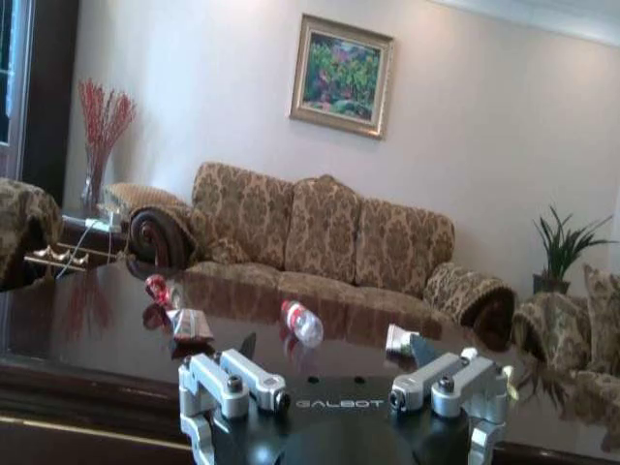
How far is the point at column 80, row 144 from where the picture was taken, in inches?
101.6 inches
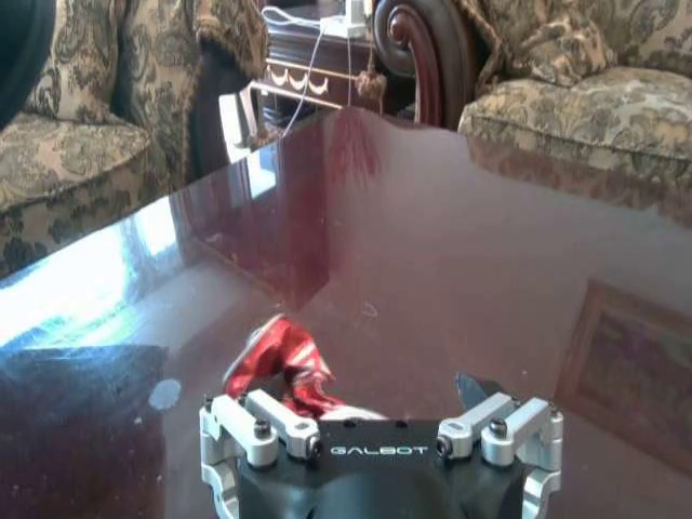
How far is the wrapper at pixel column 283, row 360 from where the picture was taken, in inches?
7.7 inches
